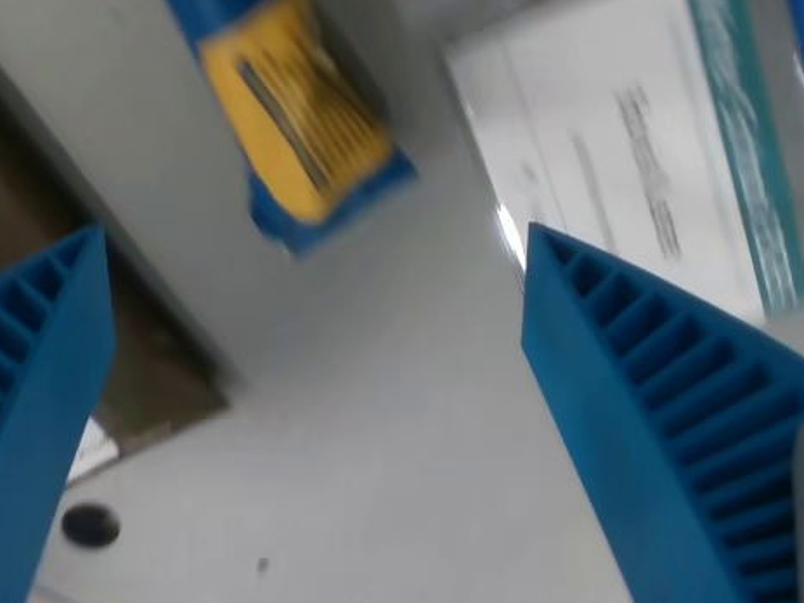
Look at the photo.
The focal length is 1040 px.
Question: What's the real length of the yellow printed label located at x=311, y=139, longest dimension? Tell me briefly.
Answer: About 48 mm.

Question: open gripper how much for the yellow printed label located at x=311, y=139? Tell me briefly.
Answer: roughly 29 mm

